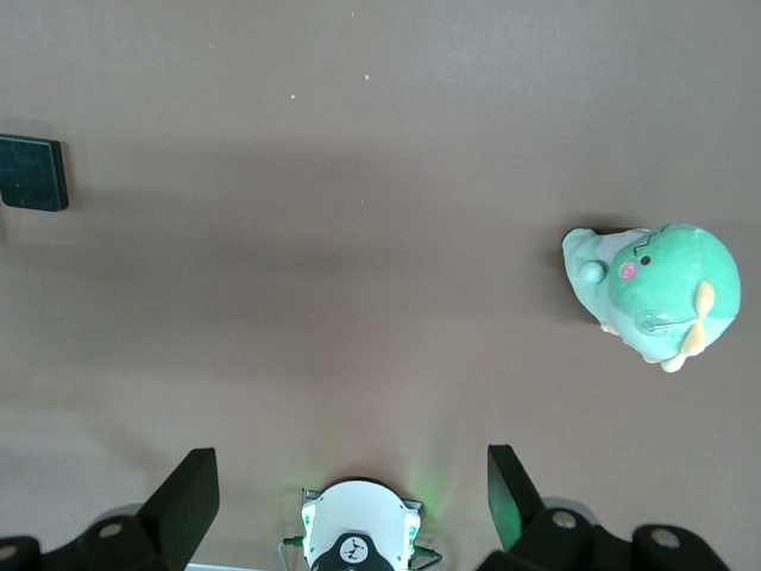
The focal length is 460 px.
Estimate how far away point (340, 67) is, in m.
0.487
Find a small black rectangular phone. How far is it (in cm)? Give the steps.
Pixel: (31, 173)
Edge pixels: (34, 138), (34, 209)
Apparent size = 209 - 138 = 71 px
True size ~ 8.5 cm
Depth = focal length * true size / apparent size = 460 * 8.5 / 71 = 55.1 cm
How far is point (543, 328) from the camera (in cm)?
59.0
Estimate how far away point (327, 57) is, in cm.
48.4
